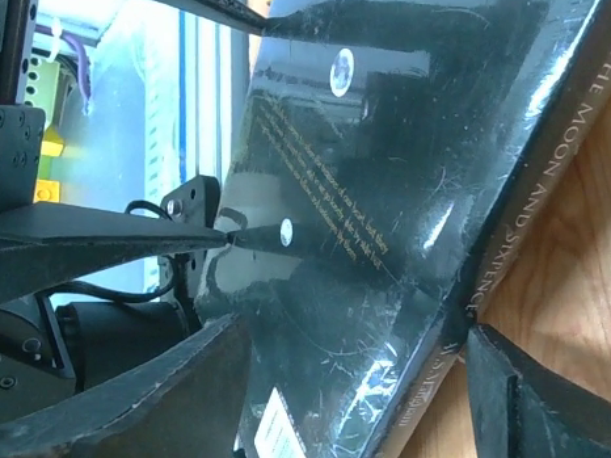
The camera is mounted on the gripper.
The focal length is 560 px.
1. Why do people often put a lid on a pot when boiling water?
The lid keeps heat in, so the water boils sooner.
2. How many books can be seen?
Just one book.
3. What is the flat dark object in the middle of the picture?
It is a book with a dark, shiny cover.
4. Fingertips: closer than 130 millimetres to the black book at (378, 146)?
yes
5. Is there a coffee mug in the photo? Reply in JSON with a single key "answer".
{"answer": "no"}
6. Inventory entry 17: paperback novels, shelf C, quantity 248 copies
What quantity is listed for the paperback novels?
248 copies
